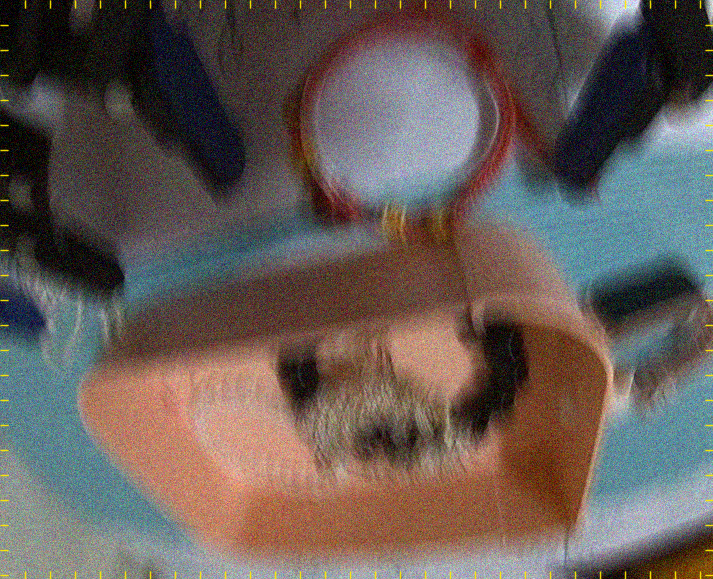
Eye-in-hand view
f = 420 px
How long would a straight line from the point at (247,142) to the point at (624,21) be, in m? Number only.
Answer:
0.117
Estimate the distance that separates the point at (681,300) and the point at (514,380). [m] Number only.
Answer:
0.065
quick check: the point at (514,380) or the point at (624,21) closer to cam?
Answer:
point at (624,21)
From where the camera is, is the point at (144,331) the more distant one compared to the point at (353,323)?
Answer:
Yep
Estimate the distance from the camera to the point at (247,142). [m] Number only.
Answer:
0.117
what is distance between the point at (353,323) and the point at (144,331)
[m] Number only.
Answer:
0.078
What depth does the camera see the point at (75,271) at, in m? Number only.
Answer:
0.118
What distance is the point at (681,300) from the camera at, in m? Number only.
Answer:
0.106
